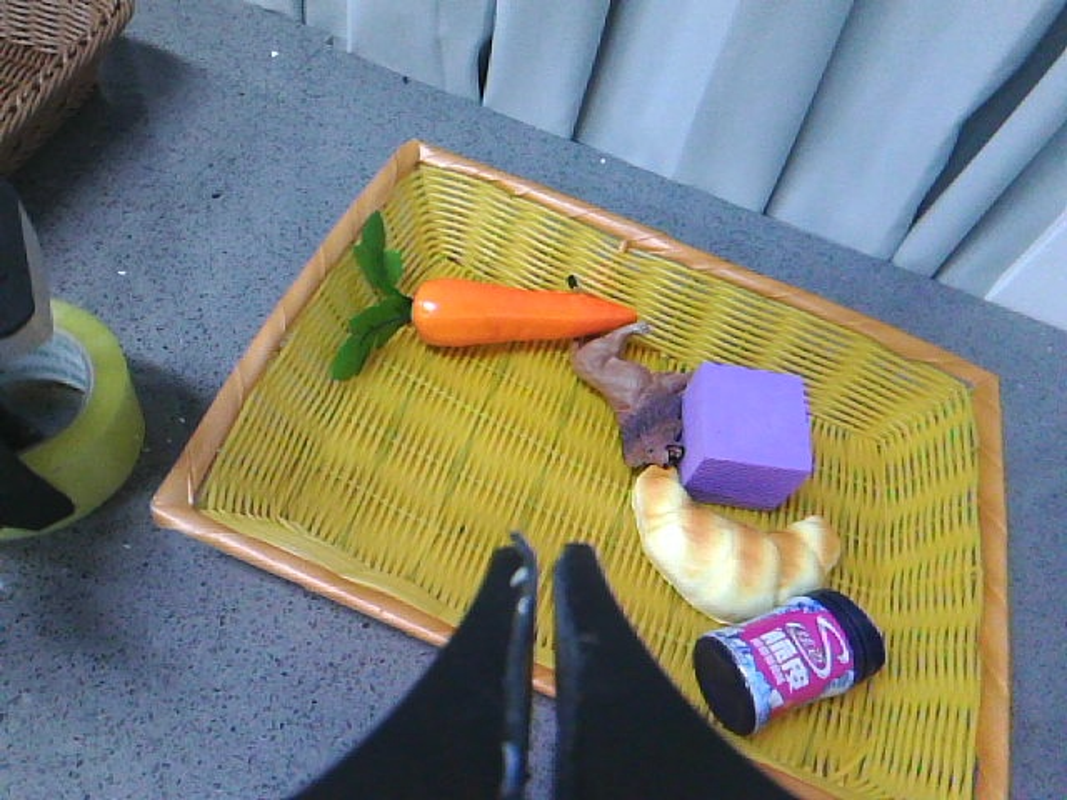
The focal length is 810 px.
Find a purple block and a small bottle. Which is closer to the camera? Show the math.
Purple block: at (746, 429), depth ≈ 44.0 cm
Small bottle: at (802, 654), depth ≈ 38.2 cm
Comparison: 38.2 < 44.0
Answer: small bottle
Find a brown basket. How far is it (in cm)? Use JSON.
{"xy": [35, 54], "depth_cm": 56.4}
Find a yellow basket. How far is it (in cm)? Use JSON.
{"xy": [375, 487], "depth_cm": 44.1}
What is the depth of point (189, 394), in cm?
45.9
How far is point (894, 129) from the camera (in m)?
0.571
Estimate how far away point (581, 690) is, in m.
0.077
